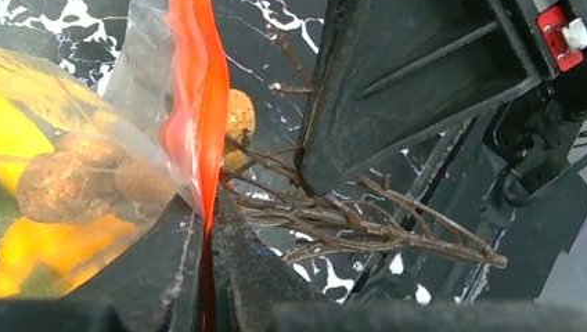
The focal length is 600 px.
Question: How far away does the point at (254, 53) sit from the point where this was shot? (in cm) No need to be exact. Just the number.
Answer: 38

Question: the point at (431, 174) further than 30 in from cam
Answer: no

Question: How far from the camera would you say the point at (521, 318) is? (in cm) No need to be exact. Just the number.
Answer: 4

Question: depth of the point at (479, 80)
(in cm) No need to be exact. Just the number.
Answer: 20

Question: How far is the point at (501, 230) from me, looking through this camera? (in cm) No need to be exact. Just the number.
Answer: 47

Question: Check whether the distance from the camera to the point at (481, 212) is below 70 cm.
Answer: yes

